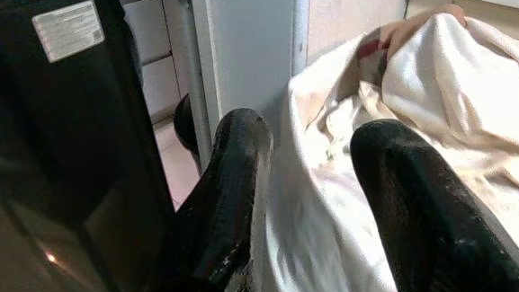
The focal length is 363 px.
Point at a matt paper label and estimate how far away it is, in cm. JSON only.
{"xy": [67, 31], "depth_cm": 37.1}
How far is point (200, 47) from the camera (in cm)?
43.5
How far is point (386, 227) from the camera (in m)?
0.083
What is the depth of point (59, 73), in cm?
38.3
